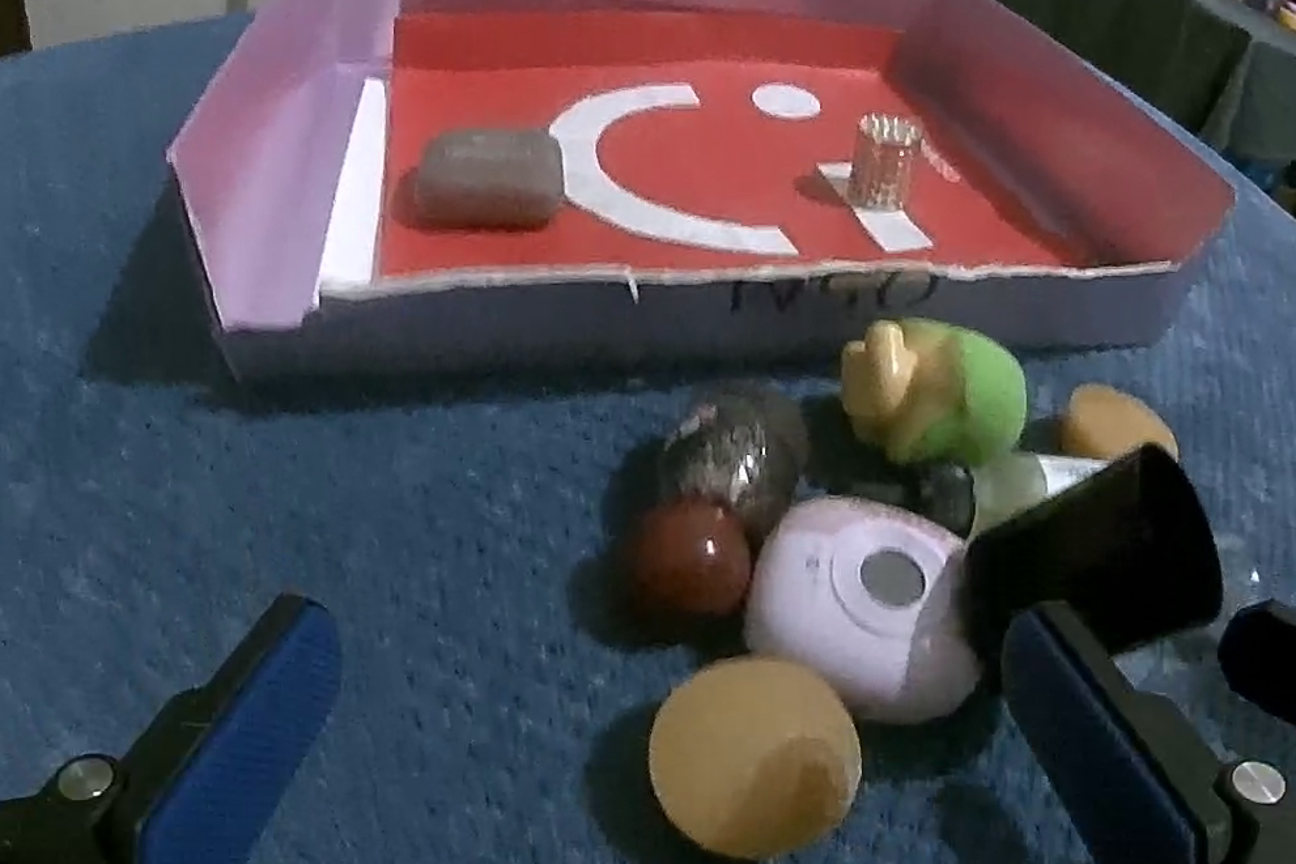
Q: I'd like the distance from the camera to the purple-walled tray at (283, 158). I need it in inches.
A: 10.1
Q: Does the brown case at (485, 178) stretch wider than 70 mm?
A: No.
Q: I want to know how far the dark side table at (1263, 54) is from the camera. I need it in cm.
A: 85.9
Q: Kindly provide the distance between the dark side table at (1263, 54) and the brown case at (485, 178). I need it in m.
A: 1.173
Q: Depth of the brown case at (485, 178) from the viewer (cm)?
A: 25.2
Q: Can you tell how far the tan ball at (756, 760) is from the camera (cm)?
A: 12.7
